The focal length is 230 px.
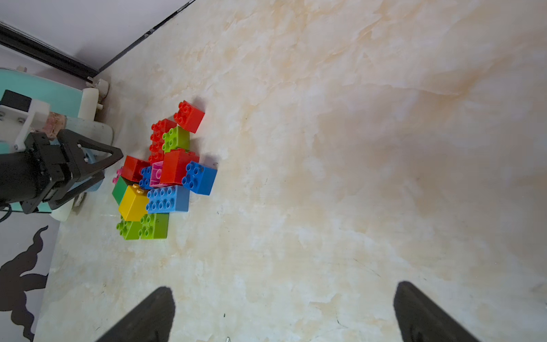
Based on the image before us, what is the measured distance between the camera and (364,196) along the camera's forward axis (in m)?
0.187

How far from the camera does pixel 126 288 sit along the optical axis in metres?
0.360

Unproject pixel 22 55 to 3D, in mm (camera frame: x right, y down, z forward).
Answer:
(-614, -262, 587)

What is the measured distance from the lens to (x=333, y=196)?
0.202 metres

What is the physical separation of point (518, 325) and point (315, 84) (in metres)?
0.221

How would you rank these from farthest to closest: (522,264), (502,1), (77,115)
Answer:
1. (77,115)
2. (502,1)
3. (522,264)

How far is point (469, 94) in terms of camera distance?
158mm

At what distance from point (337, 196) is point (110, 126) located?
514 millimetres

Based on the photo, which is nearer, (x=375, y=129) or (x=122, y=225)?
(x=375, y=129)

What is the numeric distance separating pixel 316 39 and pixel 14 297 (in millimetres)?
811

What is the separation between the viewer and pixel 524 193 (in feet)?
0.437

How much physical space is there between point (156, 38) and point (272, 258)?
476mm

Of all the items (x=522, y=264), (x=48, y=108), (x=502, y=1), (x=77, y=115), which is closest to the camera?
(x=522, y=264)

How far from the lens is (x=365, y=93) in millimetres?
203

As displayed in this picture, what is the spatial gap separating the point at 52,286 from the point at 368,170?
0.697 meters

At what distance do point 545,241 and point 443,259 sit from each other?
52mm

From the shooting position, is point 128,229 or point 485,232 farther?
point 128,229

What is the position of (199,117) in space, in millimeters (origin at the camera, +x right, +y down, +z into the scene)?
(-104, -70, 329)

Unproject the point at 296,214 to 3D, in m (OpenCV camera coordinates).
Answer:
(0.023, 0.039, 0.220)

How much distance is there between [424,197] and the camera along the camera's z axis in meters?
0.162

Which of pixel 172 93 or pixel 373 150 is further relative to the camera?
pixel 172 93

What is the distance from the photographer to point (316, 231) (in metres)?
0.206

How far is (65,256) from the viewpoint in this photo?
0.521m
